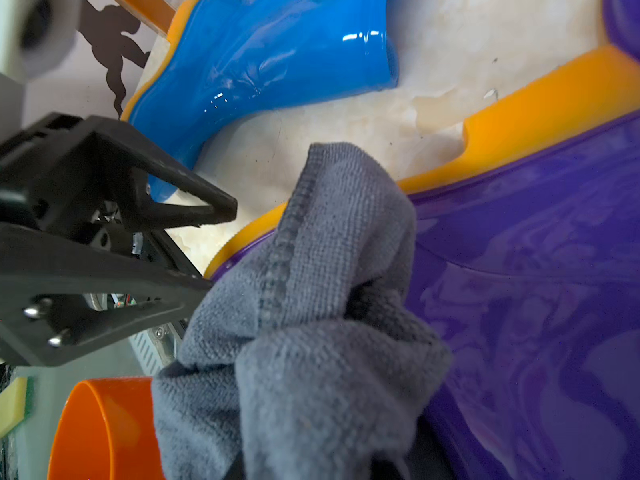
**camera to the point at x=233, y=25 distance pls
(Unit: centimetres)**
27.3

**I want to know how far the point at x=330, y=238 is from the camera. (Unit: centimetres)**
6.7

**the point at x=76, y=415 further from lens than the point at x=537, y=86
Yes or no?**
yes

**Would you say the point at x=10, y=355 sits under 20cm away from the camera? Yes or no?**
yes

